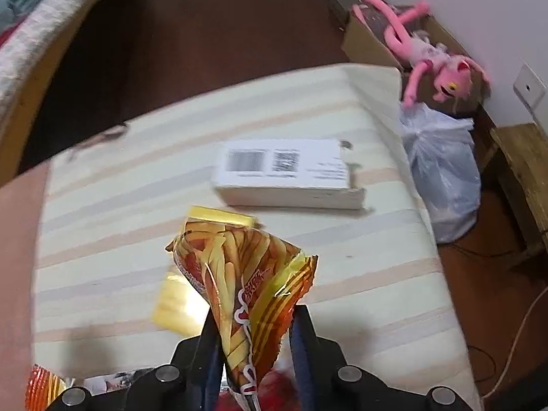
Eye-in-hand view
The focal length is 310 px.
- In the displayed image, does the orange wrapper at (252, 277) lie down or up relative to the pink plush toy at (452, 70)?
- down
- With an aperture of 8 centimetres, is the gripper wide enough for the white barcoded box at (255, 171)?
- yes
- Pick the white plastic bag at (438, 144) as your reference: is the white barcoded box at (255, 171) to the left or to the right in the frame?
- left
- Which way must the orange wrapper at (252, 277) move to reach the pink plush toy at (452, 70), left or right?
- right
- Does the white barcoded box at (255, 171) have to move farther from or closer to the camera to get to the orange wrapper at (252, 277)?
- closer
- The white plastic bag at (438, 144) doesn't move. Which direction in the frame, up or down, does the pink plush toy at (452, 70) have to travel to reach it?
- down
